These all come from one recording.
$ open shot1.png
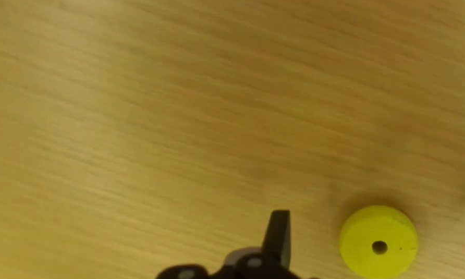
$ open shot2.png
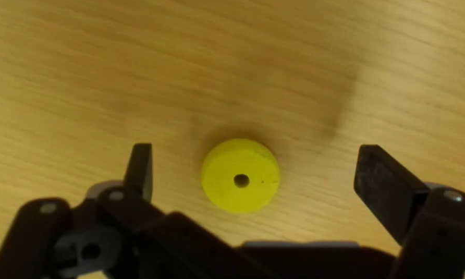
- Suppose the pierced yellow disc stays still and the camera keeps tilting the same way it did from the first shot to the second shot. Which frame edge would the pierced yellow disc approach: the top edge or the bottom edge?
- The top edge
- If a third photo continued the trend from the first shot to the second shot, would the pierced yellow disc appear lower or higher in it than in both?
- Higher
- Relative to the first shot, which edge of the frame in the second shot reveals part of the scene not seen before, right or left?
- Right
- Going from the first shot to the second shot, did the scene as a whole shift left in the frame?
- Yes
